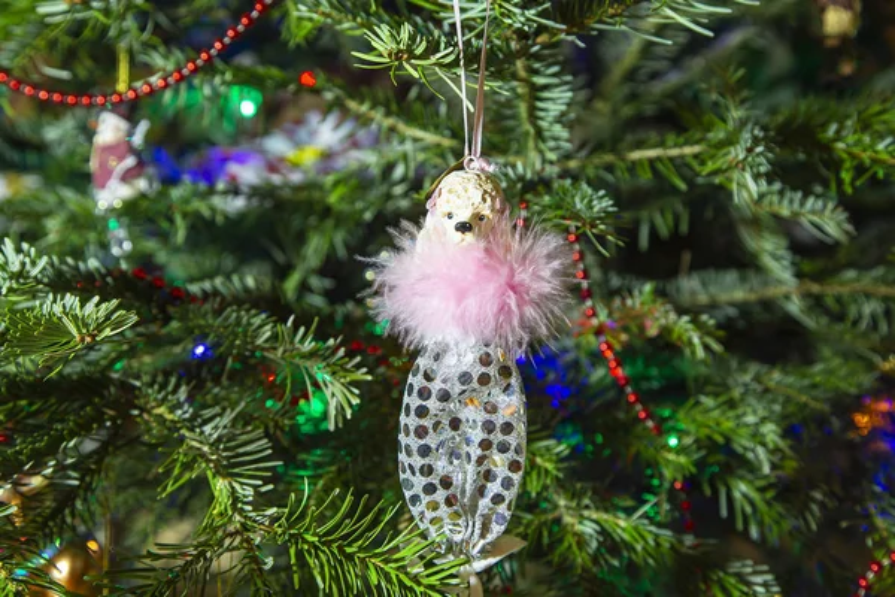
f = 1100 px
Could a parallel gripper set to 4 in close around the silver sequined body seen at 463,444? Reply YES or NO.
YES.
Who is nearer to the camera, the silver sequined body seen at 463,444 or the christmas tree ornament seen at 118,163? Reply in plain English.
The closer one is the silver sequined body.
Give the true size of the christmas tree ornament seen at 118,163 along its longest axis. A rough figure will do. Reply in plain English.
About 4 in, I think.
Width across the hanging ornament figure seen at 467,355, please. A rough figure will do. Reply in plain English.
I'd estimate 2 in.
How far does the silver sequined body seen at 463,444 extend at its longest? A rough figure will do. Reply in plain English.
Around 3 in long.
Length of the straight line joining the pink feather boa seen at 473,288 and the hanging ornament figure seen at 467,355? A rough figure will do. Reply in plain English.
They're about 1 in apart.
